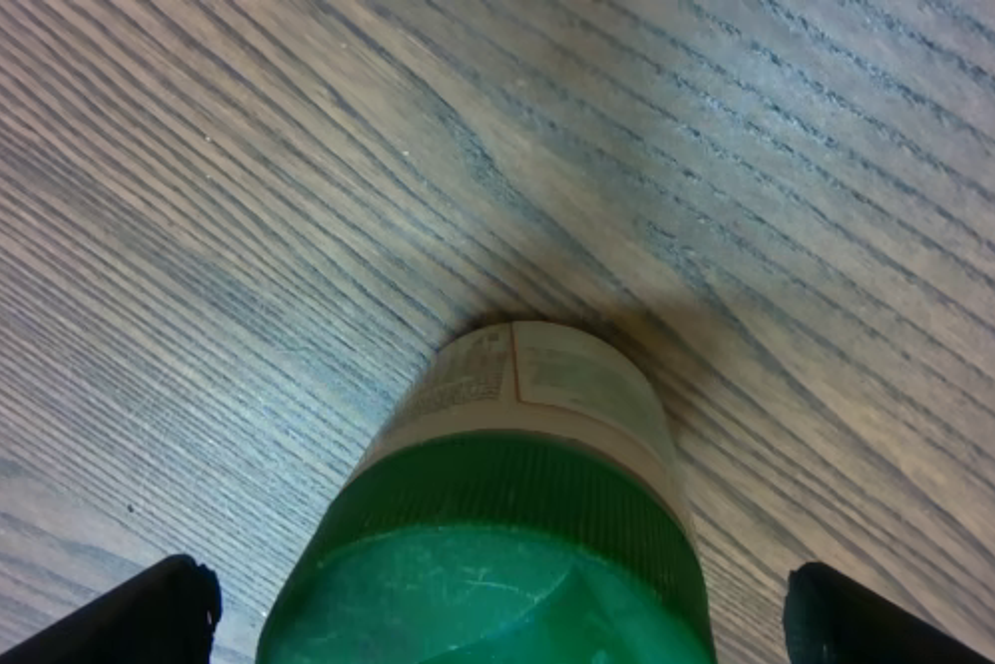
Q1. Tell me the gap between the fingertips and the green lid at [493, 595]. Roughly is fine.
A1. approx 2 centimeters

